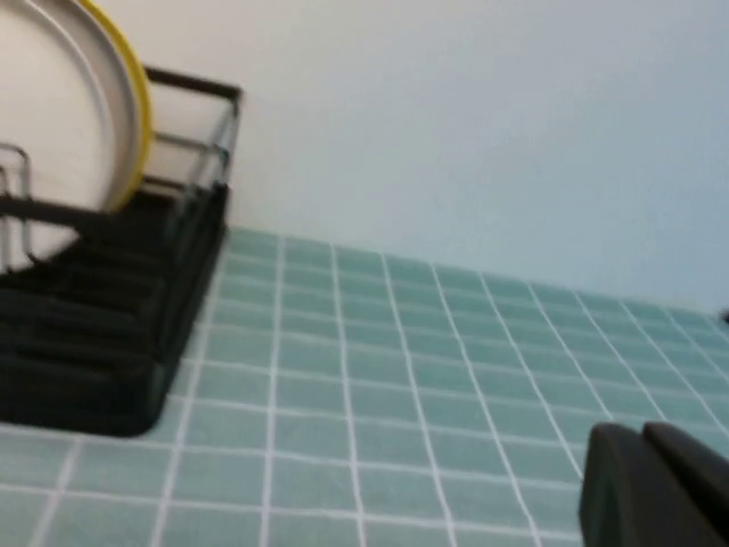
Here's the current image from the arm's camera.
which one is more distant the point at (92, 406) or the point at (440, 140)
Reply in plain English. In this photo, of the point at (92, 406) and the point at (440, 140), the more distant one is the point at (440, 140).
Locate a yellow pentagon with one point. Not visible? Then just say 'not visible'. not visible
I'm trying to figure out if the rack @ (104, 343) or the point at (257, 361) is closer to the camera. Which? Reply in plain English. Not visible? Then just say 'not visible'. In the comparison between the rack @ (104, 343) and the point at (257, 361), the closer to the camera is the rack @ (104, 343).
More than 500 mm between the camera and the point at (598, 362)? yes
